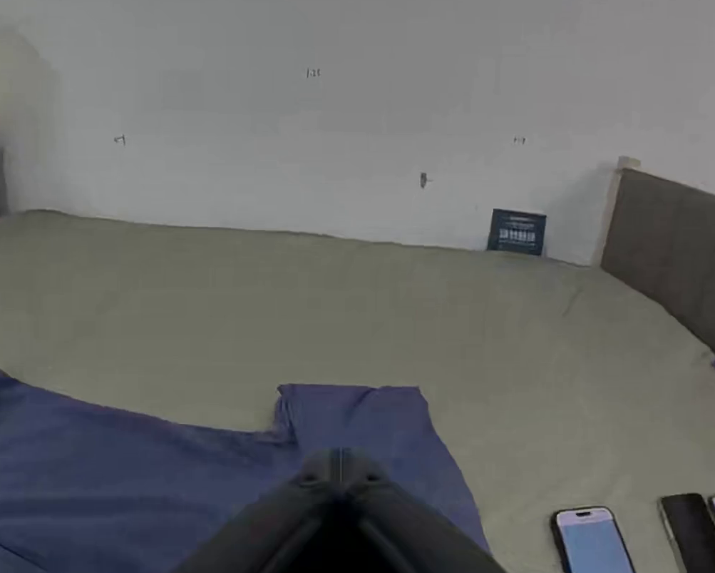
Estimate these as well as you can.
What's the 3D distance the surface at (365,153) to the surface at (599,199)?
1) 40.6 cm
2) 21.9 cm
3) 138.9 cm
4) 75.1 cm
4) 75.1 cm
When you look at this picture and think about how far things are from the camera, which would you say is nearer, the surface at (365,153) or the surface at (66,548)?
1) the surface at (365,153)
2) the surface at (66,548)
2) the surface at (66,548)
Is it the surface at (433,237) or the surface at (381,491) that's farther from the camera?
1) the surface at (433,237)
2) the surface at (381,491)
1) the surface at (433,237)
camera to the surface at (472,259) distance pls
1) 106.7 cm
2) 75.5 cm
1) 106.7 cm
